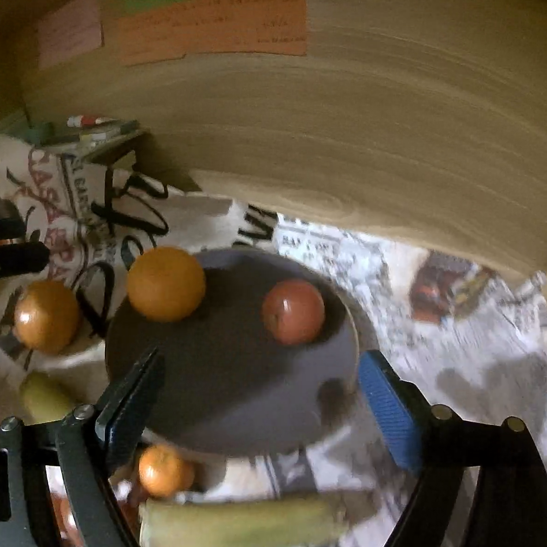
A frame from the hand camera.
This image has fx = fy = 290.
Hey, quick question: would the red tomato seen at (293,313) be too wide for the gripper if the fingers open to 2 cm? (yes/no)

yes

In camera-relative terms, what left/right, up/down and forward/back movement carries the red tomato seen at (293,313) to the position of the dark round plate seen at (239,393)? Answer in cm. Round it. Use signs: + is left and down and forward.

+4, +6, -1

